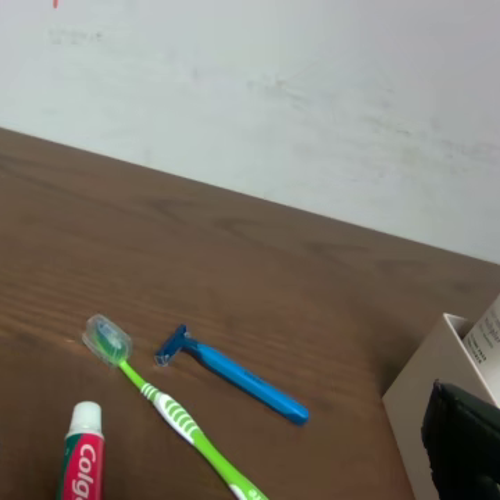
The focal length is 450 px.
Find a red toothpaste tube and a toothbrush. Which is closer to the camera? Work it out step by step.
Red toothpaste tube: at (84, 439), depth ≈ 24.0 cm
Toothbrush: at (106, 339), depth ≈ 31.5 cm
Comparison: 24.0 < 31.5
Closer: red toothpaste tube
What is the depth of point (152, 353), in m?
0.335
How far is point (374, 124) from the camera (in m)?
0.567
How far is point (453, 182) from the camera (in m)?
0.602
